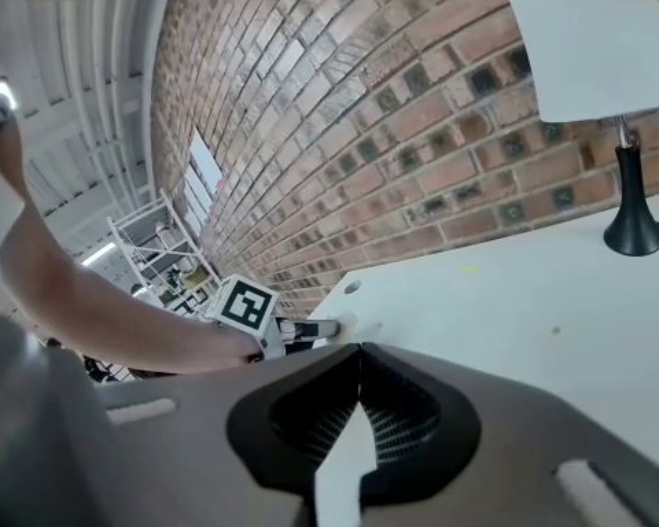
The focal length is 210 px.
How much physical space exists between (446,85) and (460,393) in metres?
0.418

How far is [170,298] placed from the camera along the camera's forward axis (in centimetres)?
183.6

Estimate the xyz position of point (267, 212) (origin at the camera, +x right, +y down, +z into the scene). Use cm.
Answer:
(-25.3, -20.2, 80.9)

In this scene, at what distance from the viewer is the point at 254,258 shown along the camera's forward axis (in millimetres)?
1173

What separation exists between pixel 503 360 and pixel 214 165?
116.4 cm

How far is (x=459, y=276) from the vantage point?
13.13 inches

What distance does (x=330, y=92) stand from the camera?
373 mm

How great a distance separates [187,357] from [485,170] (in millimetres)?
540

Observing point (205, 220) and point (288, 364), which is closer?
point (288, 364)

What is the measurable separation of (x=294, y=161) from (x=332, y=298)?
41.2 cm

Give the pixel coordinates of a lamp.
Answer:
(607, 30)

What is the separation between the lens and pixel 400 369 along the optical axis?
0.078 meters

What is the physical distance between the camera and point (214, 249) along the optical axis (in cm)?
163.3

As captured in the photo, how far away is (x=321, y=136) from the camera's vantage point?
456 mm

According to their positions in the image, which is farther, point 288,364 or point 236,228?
point 236,228

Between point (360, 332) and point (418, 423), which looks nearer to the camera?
point (418, 423)

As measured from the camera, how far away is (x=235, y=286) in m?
0.267

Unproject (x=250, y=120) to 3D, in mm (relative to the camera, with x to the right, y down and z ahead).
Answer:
(-269, -452, 567)
